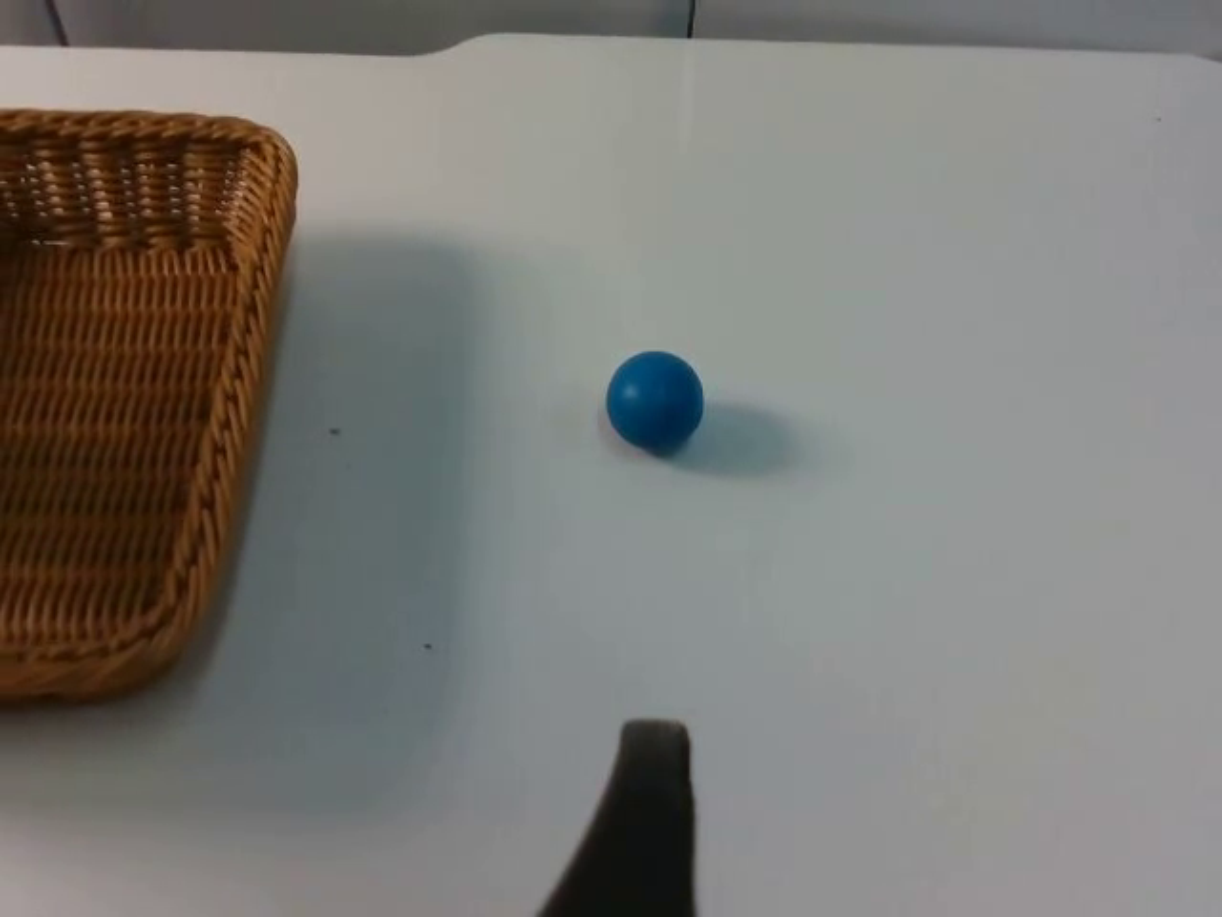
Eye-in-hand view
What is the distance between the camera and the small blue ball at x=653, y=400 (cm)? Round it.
50 centimeters
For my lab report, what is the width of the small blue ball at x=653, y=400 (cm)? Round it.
4 centimeters
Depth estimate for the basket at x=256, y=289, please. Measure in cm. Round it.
49 centimeters
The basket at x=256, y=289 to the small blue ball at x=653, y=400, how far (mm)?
172 millimeters
